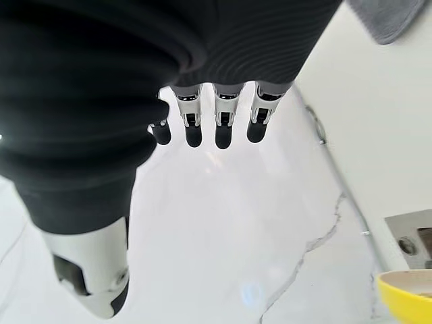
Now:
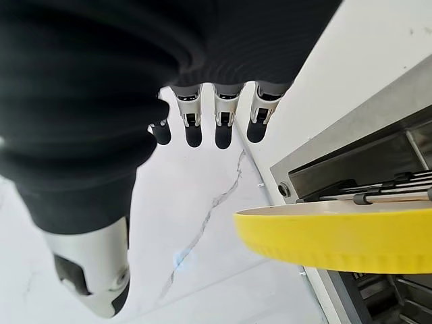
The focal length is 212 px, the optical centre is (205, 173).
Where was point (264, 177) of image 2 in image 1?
[372, 225]
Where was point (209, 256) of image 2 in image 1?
[302, 305]
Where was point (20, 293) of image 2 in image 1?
hidden
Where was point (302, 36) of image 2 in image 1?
on the gripper
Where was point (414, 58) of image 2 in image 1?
out of view
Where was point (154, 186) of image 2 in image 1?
[244, 222]
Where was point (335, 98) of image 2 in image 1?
out of view
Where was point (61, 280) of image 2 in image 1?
on the gripper
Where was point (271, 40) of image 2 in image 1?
on the gripper
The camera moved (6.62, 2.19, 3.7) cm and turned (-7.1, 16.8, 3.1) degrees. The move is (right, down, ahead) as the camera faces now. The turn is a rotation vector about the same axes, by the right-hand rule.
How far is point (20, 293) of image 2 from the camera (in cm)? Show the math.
Match in image 1: hidden, so can't triangulate
Depth ≈ 45.4 cm
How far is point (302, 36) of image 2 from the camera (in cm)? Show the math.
Match in image 1: it moves with the camera, so can't triangulate
Depth ≈ 7.0 cm
